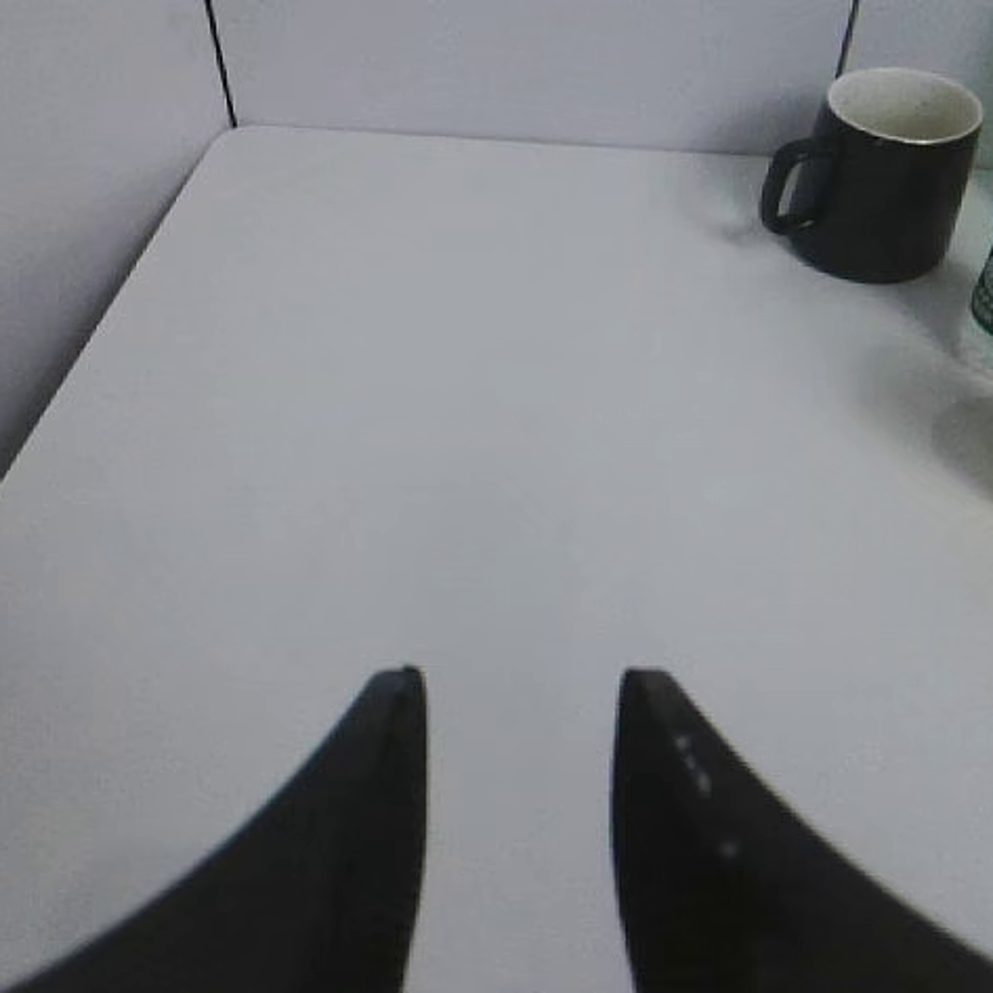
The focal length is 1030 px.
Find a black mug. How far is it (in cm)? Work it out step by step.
Pixel: (889, 152)
Endpoints: (837, 276), (899, 70)
Apparent span = √((899 - 837)² + (276 - 70)²) = 215 px
True span ≈ 12.0 cm
Distance from the camera = focal length · true span / apparent span = 1030 · 12.0 / 215 = 57.5 cm
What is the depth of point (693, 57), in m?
0.64
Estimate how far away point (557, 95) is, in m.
0.66
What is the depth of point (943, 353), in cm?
53.8
